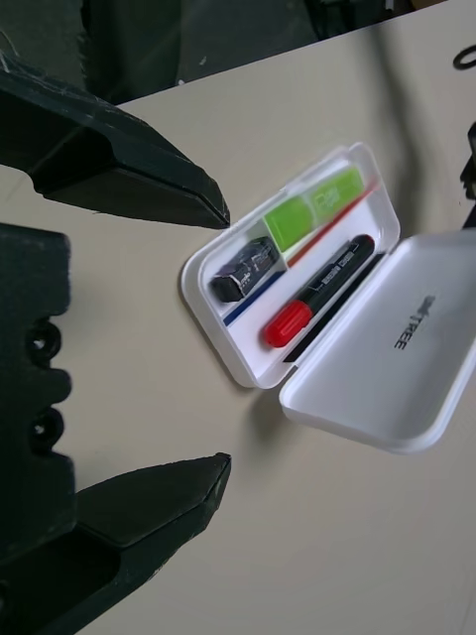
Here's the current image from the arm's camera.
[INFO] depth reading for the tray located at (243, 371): 21cm
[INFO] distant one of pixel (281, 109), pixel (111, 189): Pixel (281, 109)
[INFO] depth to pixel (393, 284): 30cm
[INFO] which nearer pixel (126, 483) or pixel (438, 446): Pixel (126, 483)
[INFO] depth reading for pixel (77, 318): 17cm
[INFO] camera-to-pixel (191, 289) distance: 20cm
